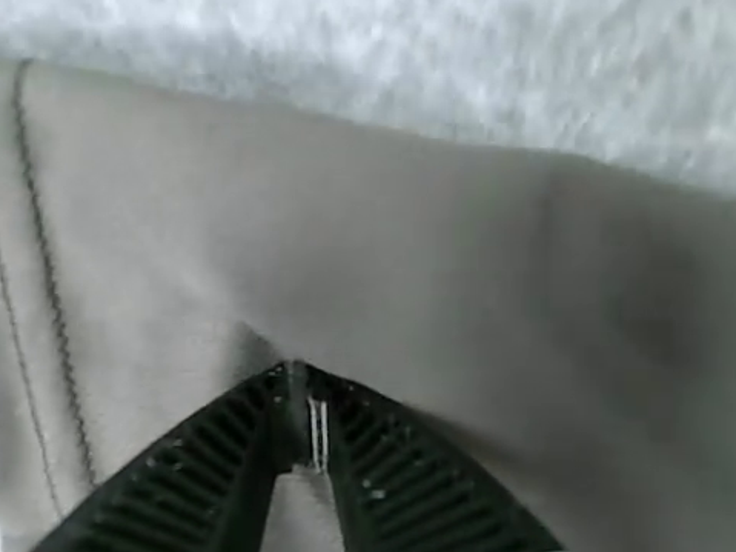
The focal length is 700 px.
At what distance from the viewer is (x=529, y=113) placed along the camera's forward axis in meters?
0.10

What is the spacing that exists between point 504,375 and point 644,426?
31mm

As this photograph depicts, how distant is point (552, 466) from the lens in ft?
0.48

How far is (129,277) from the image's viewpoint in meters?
0.13

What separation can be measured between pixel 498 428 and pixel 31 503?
0.10 m

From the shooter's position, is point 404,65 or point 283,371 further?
point 283,371

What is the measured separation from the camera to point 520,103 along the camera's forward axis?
3.98 inches

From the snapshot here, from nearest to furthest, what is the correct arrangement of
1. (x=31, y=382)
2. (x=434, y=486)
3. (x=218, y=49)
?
(x=218, y=49)
(x=434, y=486)
(x=31, y=382)

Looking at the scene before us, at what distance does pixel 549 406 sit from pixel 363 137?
0.07 meters

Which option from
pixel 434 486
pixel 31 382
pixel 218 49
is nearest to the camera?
pixel 218 49

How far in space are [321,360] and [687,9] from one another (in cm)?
8.7

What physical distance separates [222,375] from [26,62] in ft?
0.22

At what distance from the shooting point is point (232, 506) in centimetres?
11.3

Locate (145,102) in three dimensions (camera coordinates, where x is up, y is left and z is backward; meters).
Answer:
(0.030, 0.039, -0.120)

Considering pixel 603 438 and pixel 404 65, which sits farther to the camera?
pixel 603 438

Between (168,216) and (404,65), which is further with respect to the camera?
(168,216)

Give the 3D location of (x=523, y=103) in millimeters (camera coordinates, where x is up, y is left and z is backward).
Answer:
(25, -22, -101)

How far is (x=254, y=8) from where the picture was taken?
93 millimetres

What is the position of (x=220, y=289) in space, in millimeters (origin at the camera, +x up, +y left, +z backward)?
(-3, 29, -135)

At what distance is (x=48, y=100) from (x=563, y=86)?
0.09 m

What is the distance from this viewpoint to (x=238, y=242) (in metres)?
0.13

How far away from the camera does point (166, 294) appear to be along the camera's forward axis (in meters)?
0.14

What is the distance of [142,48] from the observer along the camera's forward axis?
3.69 inches
